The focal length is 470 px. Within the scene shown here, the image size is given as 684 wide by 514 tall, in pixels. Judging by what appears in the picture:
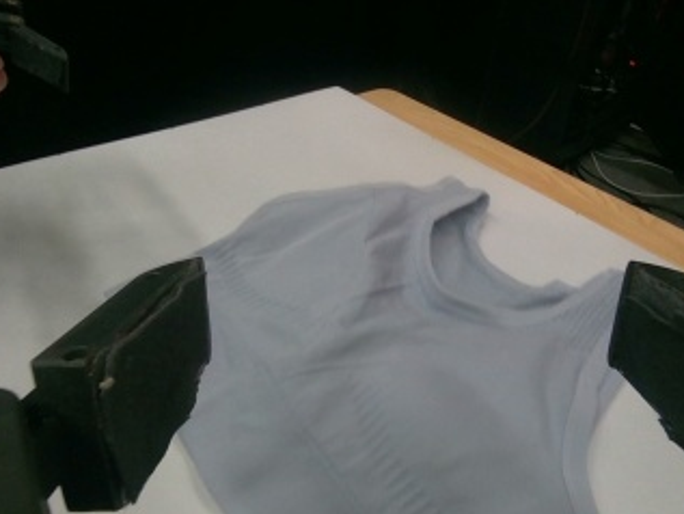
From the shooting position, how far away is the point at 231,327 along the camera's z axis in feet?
1.015

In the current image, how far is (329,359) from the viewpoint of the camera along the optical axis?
28.2 cm

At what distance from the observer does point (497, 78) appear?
152.5 cm

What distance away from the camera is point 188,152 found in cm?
53.6

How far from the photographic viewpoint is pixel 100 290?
0.365 metres

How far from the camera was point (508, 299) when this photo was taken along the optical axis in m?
0.346

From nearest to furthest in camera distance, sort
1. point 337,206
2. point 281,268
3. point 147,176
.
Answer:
point 281,268 → point 337,206 → point 147,176

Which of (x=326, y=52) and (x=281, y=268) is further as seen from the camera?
(x=326, y=52)

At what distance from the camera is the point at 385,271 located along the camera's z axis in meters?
0.336

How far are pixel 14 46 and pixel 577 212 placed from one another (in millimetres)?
470

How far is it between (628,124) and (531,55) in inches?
35.25

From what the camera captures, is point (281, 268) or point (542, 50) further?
point (542, 50)

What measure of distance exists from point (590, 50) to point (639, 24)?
61.6cm

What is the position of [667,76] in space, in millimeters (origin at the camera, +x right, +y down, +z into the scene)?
(1270, -703, 1762)

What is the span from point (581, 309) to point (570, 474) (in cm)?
12.7

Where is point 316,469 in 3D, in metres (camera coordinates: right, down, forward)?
(-0.013, 0.110, 0.243)

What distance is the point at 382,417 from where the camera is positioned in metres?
0.261

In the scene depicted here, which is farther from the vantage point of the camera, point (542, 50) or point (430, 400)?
point (542, 50)

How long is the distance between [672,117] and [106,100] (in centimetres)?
192.0

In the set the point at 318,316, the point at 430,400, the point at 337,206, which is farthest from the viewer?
the point at 337,206

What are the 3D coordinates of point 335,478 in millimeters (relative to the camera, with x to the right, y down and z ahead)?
(-3, 113, 240)

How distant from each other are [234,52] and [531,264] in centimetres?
82.3

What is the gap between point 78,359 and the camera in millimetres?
62
